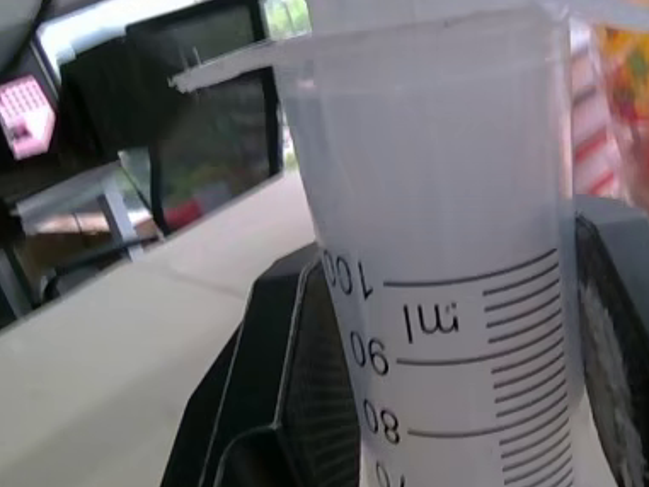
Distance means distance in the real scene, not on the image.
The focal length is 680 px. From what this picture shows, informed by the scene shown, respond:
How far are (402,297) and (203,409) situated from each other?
0.025 meters

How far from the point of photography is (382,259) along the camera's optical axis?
0.078 meters

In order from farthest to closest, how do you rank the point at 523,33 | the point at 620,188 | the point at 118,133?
the point at 620,188, the point at 118,133, the point at 523,33

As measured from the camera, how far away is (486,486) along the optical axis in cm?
8.6

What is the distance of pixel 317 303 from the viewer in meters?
0.086

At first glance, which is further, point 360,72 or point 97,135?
point 97,135

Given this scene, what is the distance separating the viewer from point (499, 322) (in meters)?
0.078

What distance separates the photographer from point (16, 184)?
0.172 metres

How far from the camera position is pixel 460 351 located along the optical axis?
3.11 inches

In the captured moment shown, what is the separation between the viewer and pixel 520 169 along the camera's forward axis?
7.3cm

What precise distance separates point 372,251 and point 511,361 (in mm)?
22

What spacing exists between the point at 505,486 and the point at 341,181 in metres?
0.045

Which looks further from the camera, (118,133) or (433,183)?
(118,133)

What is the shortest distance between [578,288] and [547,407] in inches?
0.63

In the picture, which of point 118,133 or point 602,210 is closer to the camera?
point 602,210

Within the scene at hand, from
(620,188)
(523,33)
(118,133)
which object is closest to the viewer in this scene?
(523,33)

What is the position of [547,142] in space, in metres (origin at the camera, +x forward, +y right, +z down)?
(0.075, 0.026, -0.012)

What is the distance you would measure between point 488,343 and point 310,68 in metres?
0.038

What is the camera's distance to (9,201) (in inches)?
7.10

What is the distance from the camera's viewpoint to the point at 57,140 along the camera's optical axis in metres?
0.181

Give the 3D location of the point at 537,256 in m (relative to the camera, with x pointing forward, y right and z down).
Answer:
(0.078, 0.025, 0.002)

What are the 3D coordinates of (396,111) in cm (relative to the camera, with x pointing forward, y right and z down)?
(7.1, 0.8, -1.4)
